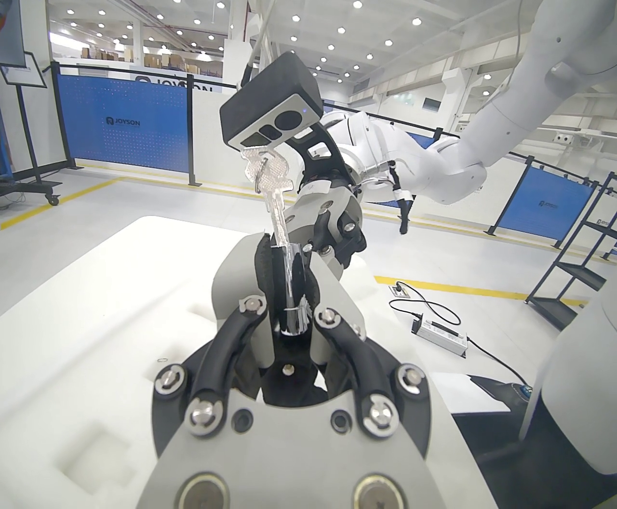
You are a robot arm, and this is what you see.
- Depth reading at the surface at column 98, row 110? (in centimeters) No need to be exact.
= 250
- how far the lock located at column 295, row 312 from the surface at column 316, row 198
(in centimeters) No need to be exact.
= 12
- What's the depth to the lock located at column 295, row 312? (in centimeters) No need to be exact.
= 11
- Distance of the key located at column 270, row 175 from camera < 27cm? True or false?
= true
- Estimate the distance between the camera and the surface at column 534, row 194. (in centimeters) No need to be exact.
= 303
